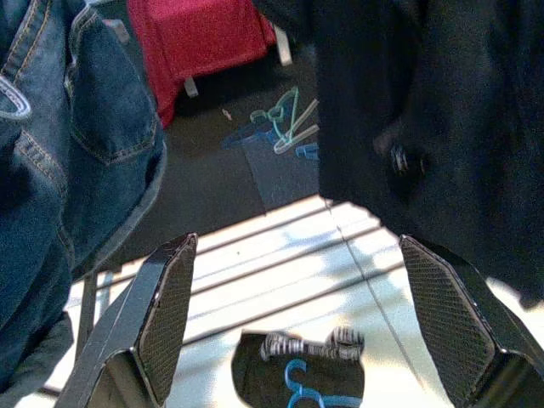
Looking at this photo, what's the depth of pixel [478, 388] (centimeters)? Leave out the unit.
7.7
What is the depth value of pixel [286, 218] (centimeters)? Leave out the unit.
102.2
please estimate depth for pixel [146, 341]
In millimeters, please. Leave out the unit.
70
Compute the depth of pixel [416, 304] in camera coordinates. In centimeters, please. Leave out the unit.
10.5
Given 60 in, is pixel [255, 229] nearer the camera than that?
Yes
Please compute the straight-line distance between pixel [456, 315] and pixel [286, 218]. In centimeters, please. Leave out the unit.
94.3
